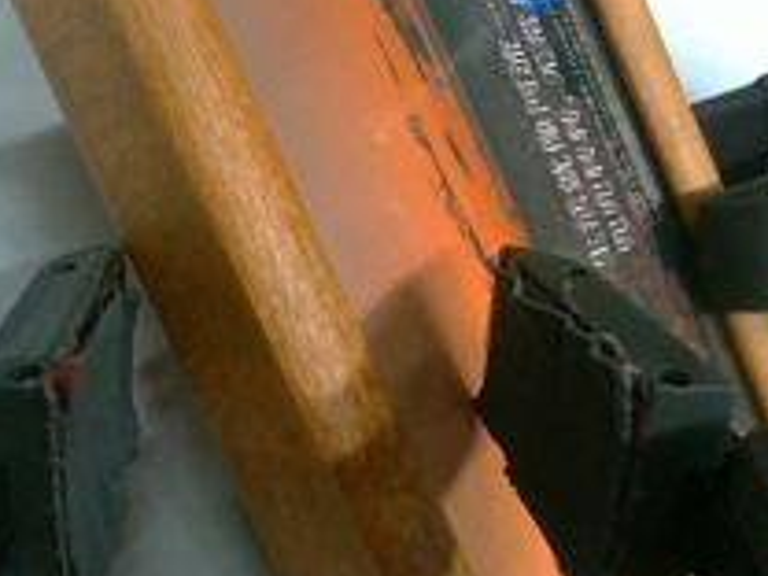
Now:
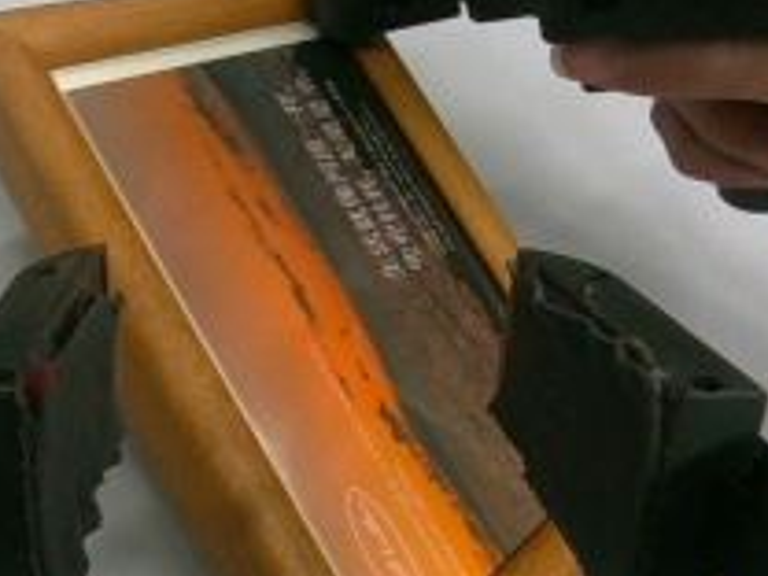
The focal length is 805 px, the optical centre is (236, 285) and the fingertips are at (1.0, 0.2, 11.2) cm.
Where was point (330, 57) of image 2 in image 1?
out of view
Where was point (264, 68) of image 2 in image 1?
out of view
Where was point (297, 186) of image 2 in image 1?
[492, 116]
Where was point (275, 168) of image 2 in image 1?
[465, 85]
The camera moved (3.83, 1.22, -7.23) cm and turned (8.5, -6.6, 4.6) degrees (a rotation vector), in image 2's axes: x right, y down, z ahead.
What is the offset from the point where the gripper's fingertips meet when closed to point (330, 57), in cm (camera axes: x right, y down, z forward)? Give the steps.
Same point in image 1: out of view, so can't triangulate
Depth by eye ≈ 21.8 cm
Right of the camera = (x - centre x) × depth / focal length = (330 - 236) × 21.8 / 805 = 2.5 cm
Down from the camera = (y - centre y) × depth / focal length = (57 - 285) × 21.8 / 805 = -6.2 cm
From the fingertips = (right, down, depth) - fingertips = (2.5, -6.2, 21.8) - (1.0, 0.2, 11.2) = (1.5, -6.4, 10.6) cm
Between the fingers? no
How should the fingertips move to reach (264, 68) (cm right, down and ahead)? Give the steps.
Same point in image 1: out of view, so can't triangulate
Depth by eye ≈ 20.5 cm
Right of the camera = (x - centre x) × depth / focal length = (264 - 236) × 20.5 / 805 = 0.7 cm
Down from the camera = (y - centre y) × depth / focal length = (68 - 285) × 20.5 / 805 = -5.5 cm
From the fingertips = (right, down, depth) - fingertips = (0.7, -5.5, 20.5) - (1.0, 0.2, 11.2) = (-0.3, -5.7, 9.3) cm
Between the fingers? no
